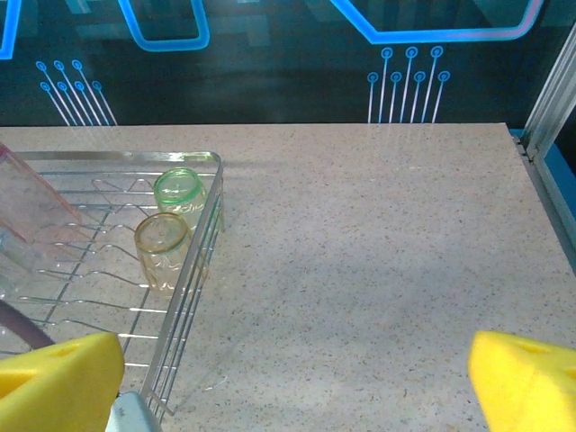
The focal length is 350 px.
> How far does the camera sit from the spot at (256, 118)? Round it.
26 inches
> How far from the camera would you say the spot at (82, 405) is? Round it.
3 inches
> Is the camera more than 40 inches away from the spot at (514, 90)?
no
